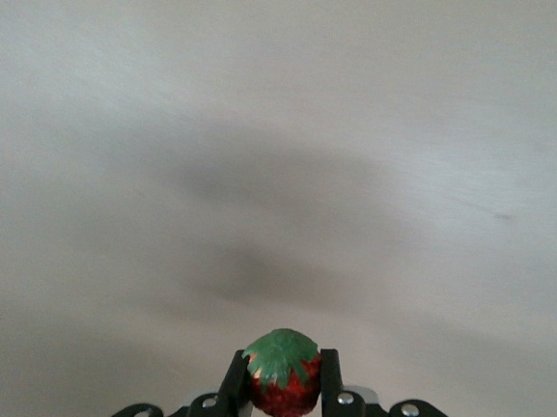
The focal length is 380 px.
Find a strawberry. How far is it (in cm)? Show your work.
Pixel: (284, 357)
Opposite edges: (251, 380), (319, 368)
Span in pixels = sqrt((319 - 251)**2 + (380 - 368)**2) = 69 px
True span ~ 2.5 cm
Depth = focal length * true span / span in pixels = 380 * 2.5 / 69 = 13.8 cm
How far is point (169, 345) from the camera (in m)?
0.277
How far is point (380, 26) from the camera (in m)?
0.228
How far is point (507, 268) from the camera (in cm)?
23.9
